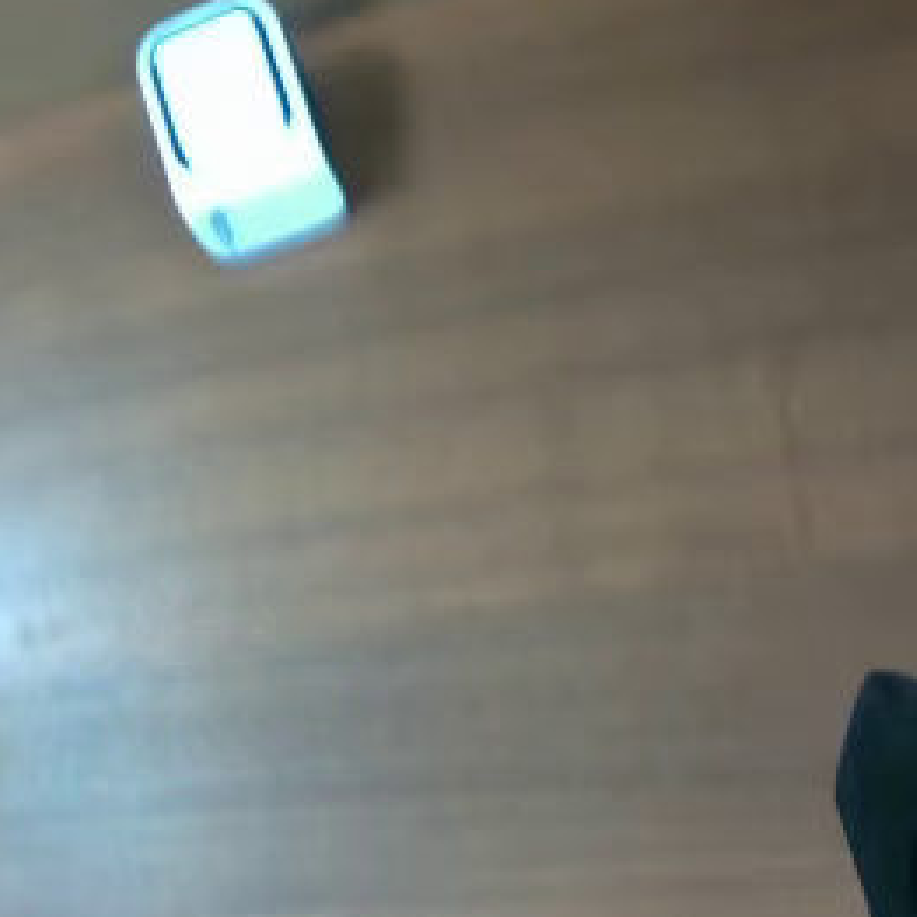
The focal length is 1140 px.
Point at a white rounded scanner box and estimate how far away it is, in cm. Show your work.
Location: (222, 89)
Edges: (191, 11), (279, 251)
Size in the image = √((279 - 191)² + (251 - 11)²) = 256 px
Actual size ≈ 14.8 cm
Distance from the camera = focal length · actual size / size in the image = 1140 · 14.8 / 256 = 65.9 cm
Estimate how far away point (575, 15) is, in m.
0.677
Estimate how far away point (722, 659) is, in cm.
50.6
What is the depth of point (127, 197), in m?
0.743
